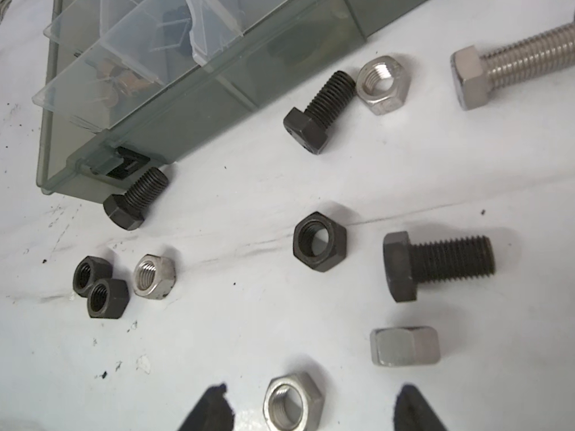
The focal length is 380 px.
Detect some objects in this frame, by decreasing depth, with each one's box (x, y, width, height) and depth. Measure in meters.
1. black hex nut: [73, 256, 40, 42], 0.256 m
2. black hex bolt: [103, 168, 66, 63], 0.249 m
3. black hex nut: [87, 278, 43, 41], 0.239 m
4. silver hex nut: [132, 254, 44, 45], 0.237 m
5. silver hex nut: [356, 56, 55, 59], 0.200 m
6. black hex bolt: [284, 70, 72, 84], 0.189 m
7. black hex nut: [293, 212, 54, 60], 0.174 m
8. black hex bolt: [383, 232, 112, 70], 0.145 m
9. silver hex nut: [370, 327, 71, 40], 0.137 m

